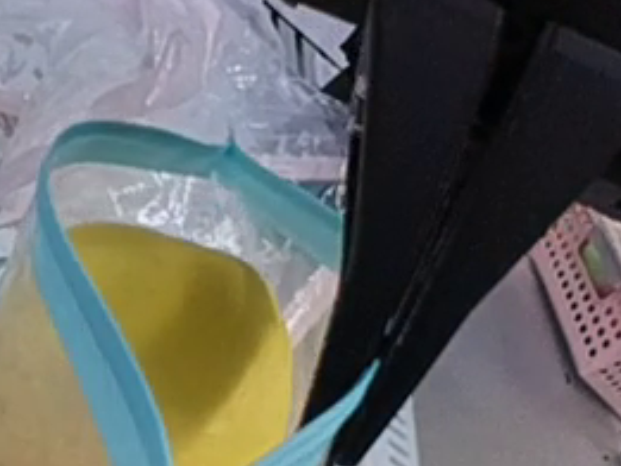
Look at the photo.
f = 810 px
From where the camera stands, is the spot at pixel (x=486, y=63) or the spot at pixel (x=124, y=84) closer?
the spot at pixel (x=486, y=63)
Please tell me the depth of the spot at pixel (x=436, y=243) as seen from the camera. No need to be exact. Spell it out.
one hundred twenty-six millimetres
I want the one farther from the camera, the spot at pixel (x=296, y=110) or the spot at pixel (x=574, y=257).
the spot at pixel (x=574, y=257)
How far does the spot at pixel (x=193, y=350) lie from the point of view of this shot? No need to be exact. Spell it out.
one hundred sixty-four millimetres
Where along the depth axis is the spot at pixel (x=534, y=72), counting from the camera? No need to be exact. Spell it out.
one hundred eighteen millimetres
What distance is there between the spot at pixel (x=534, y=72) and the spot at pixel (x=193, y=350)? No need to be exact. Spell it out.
eighty-eight millimetres
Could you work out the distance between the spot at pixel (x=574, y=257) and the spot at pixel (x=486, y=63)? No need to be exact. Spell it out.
seven hundred thirty-two millimetres
